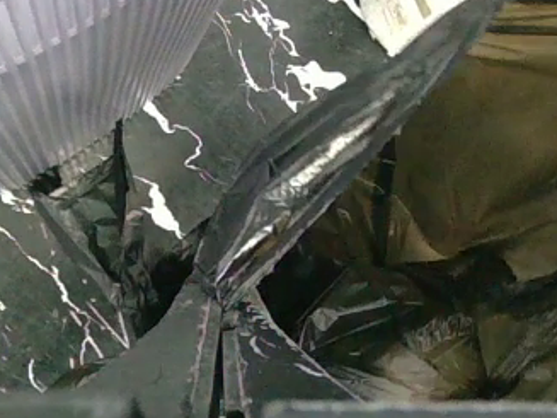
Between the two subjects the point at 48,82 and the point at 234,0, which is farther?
the point at 234,0

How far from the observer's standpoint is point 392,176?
8.61 inches

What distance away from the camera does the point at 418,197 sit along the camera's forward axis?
214 mm

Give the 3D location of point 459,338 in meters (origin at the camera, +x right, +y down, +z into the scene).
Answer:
(0.051, 0.036, 0.193)

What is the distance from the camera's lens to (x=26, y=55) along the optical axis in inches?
6.74

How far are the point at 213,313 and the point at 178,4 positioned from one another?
0.470 feet

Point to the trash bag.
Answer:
(338,145)

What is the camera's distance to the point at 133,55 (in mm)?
240

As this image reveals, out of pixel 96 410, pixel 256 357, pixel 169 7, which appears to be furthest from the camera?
pixel 169 7

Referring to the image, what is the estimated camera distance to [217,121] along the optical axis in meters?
0.389

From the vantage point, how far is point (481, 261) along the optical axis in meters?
0.196

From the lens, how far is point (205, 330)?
0.100m

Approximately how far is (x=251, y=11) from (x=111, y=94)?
0.155 metres

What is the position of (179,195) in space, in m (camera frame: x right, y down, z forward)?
(-0.057, -0.008, 0.378)

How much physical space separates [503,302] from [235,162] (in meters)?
0.224

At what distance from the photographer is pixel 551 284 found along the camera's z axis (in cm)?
18.1

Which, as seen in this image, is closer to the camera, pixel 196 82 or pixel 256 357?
pixel 256 357

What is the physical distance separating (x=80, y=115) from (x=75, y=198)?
0.093 meters
